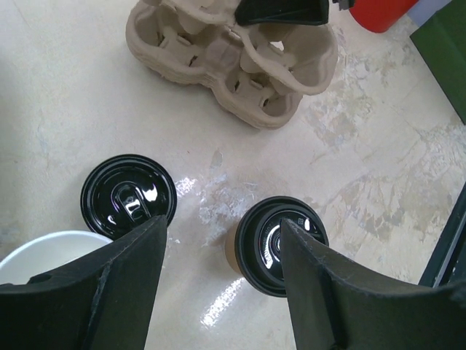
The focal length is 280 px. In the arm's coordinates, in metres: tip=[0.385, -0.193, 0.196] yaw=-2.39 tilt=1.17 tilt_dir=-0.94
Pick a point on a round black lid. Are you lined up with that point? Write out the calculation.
Round black lid: pixel (258, 233)
Spot straight below the gripper: (183, 248)
Error right in the image ≈ 0.051 m
Error up in the image ≈ 0.006 m
Image right, in the arm's axes = (cos(yaw), sin(yaw)) = (cos(-2.39), sin(-2.39)) = (-0.731, -0.683)
Image up, in the arm's axes = (-sin(yaw), cos(yaw)) = (0.683, -0.731)
Move = error right · image right + error up · image up = 0.051 · (-0.731, -0.683) + 0.006 · (0.683, -0.731) = (-0.033, -0.039) m
New position = tip + move = (0.385, -0.193) + (-0.033, -0.039) = (0.352, -0.232) m
Length of the move = √((-0.033)² + (-0.039)²) = 0.051 m
Lined up (within 0.02 m)? 0.051 ≥ 0.02, so no
